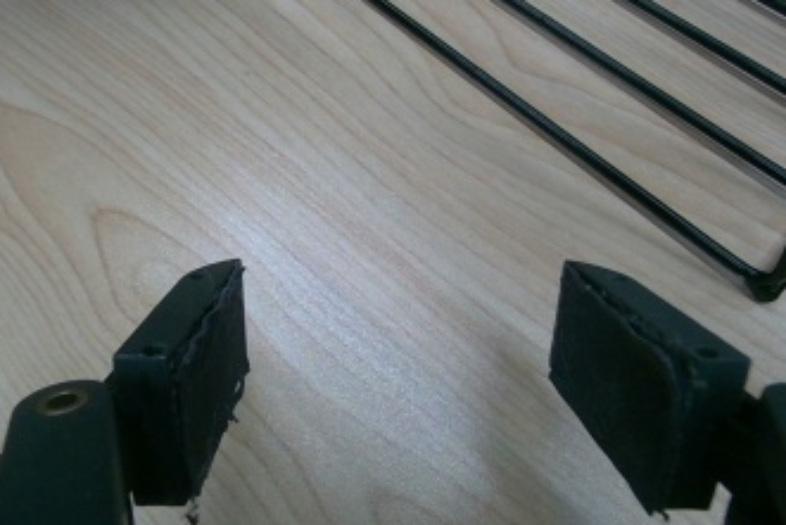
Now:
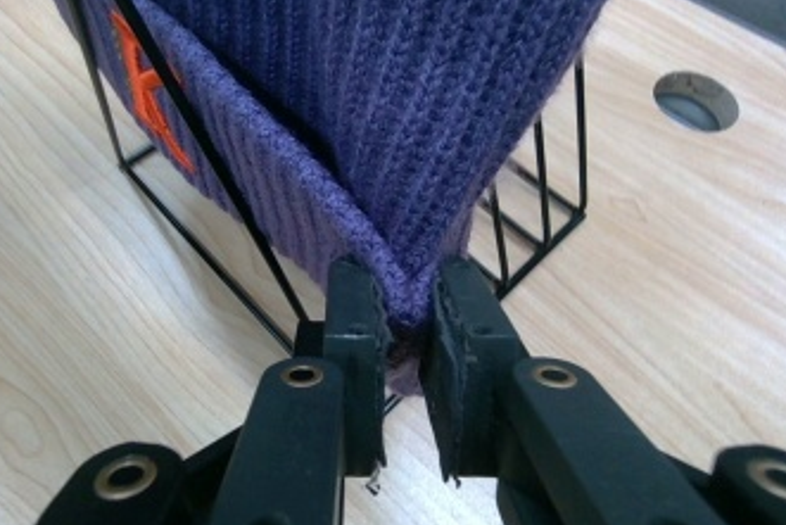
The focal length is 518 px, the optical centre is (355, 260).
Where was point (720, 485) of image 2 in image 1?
on the gripper
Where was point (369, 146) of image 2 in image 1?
out of view
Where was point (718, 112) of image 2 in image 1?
out of view
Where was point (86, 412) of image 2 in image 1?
[279, 264]
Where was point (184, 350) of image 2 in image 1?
[425, 172]
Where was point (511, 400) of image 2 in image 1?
on the gripper
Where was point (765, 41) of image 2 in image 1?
out of view
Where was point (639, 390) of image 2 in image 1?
out of view
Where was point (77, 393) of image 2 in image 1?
[257, 235]
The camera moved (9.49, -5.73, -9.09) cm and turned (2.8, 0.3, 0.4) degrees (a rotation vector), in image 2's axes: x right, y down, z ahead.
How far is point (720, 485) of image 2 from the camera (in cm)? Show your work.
Match in image 1: it moves with the camera, so can't triangulate
Estimated depth ~ 5.5 cm
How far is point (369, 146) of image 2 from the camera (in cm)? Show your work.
Match in image 1: out of view, so can't triangulate
Estimated depth ~ 9.8 cm
